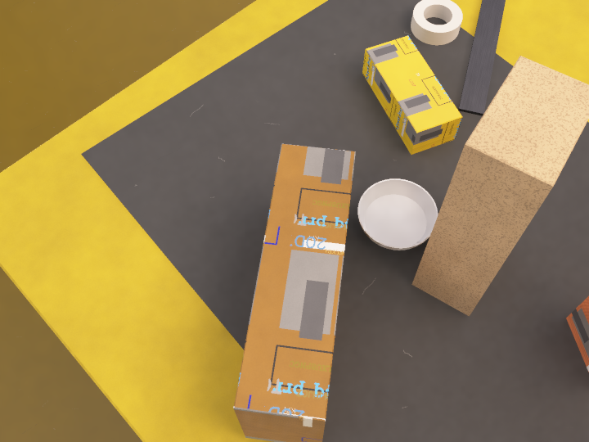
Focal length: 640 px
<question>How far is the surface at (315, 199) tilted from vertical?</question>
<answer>90°.</answer>
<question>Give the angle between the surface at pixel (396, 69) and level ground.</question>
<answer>0°.</answer>
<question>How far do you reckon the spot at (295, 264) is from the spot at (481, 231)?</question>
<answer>13.5 centimetres.</answer>
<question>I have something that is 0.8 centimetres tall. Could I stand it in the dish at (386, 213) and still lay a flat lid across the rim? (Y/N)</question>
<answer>Y.</answer>
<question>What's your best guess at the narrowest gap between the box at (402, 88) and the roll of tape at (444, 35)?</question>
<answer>3.6 centimetres.</answer>
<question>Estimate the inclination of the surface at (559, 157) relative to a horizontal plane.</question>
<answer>0°.</answer>
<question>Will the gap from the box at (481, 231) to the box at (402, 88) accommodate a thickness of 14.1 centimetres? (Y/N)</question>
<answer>N.</answer>
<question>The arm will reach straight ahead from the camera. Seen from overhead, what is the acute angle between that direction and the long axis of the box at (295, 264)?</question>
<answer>9°.</answer>
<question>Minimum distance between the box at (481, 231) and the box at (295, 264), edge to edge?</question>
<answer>6.4 centimetres.</answer>
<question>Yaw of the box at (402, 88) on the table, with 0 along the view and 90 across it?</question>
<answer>21°.</answer>
